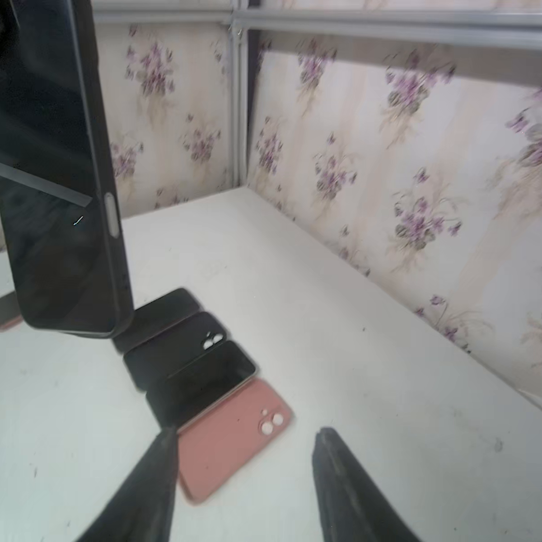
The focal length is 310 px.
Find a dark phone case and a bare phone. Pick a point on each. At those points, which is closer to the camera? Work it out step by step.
Dark phone case: at (172, 348), depth ≈ 46.4 cm
Bare phone: at (3, 309), depth ≈ 51.8 cm
Depths: 46.4 < 51.8
Answer: dark phone case
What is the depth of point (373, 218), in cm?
60.3
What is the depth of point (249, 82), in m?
0.813
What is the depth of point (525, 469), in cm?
35.2
